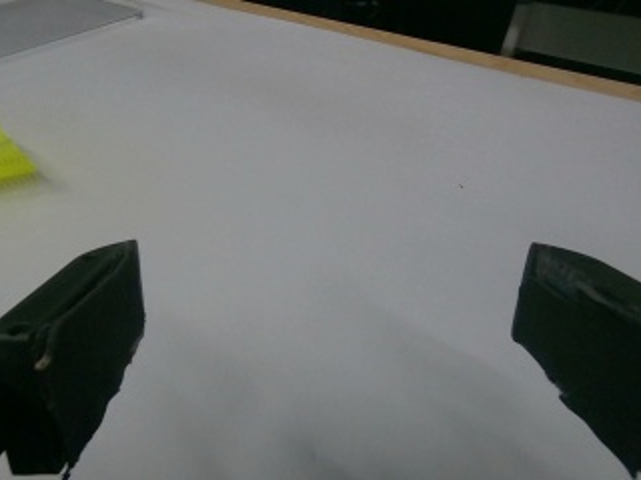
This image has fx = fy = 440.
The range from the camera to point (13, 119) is 27.4 cm.
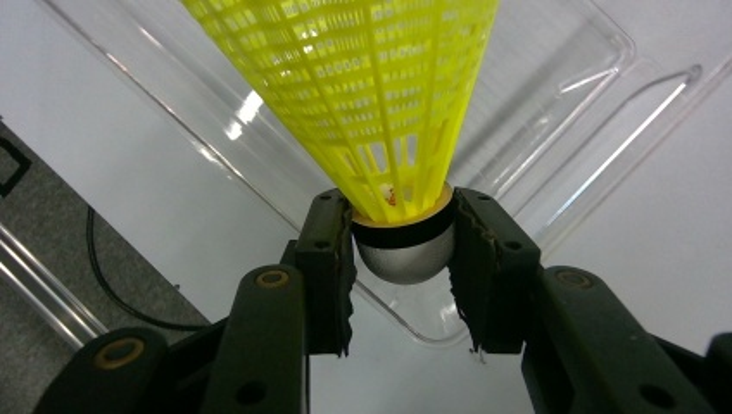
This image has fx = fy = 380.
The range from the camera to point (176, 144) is 18.7 cm.
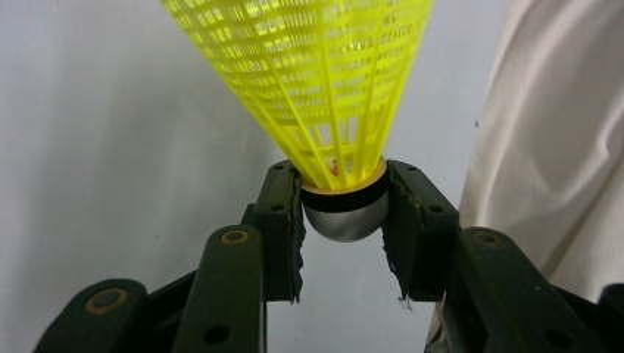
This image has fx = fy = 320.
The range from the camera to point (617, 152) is 17.3 cm.
